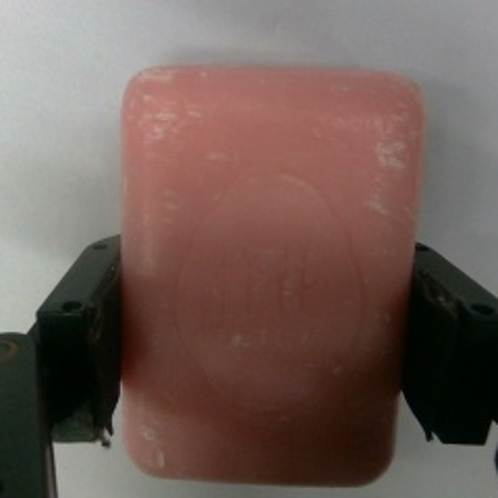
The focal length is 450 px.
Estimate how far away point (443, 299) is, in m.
0.070
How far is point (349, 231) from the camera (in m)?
0.066
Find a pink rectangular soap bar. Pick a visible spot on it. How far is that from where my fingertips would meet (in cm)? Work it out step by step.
Where the fingertips would meet: pixel (244, 275), depth ≈ 11.2 cm
Pink rectangular soap bar: pixel (268, 270), depth ≈ 6.7 cm
Ahead = object depth − fingertip depth = 6.7 − 11.2 = -4.5 cm
Right of the fingertips ≈ 0.0 cm
Down from the fingertips ≈ -0.3 cm
Straight-line distance = √(ahead² + right² + down²) = √((-4.5)² + 0.0² + (-0.3)²) = 4.5 cm
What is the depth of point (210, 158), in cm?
6.5
